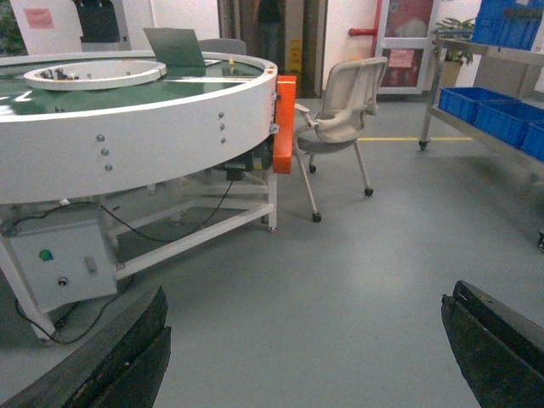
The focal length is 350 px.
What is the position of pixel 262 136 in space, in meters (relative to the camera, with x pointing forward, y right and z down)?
(1.433, -0.073, -0.319)

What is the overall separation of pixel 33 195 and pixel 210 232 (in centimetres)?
77.8

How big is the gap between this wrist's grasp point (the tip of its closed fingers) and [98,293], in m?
1.383

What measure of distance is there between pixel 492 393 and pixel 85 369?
9.3 cm

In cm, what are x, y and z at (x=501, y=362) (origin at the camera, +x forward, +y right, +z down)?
(8.1, 5.3, 3.6)

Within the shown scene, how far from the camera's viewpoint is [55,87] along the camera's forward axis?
4.521ft

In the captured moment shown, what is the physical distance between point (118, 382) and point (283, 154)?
1.500 meters

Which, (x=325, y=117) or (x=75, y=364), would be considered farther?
(x=325, y=117)

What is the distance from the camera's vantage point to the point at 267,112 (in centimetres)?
143.7

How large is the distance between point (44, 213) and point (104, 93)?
1.747 feet

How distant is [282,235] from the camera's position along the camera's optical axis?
1.919 metres

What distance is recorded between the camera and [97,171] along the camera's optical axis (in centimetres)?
99.2

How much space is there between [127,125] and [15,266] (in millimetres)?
603

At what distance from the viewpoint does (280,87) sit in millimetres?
1531

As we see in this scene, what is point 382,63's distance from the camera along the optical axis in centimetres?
176.7

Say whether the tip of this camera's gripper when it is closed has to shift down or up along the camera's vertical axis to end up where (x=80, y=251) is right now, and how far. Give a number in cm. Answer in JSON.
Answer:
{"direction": "down", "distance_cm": 10.8}

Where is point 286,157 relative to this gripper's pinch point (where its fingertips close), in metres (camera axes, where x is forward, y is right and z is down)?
(1.442, 0.019, -0.270)

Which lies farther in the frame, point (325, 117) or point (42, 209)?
point (325, 117)

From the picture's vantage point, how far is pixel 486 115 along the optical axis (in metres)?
2.249

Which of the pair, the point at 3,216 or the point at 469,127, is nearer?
the point at 3,216

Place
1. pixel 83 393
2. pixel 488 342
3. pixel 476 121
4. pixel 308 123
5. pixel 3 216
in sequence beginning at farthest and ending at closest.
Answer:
pixel 476 121
pixel 308 123
pixel 3 216
pixel 488 342
pixel 83 393

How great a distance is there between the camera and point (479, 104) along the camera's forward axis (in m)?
2.308

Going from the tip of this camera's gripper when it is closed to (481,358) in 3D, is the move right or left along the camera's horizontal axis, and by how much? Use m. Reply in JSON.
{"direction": "right", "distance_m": 0.044}

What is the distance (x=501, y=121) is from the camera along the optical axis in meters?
2.119

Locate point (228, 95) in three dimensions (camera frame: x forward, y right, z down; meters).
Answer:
(1.167, -0.175, -0.399)

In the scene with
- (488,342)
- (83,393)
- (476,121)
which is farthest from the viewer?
(476,121)

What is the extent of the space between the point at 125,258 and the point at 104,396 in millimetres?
1810
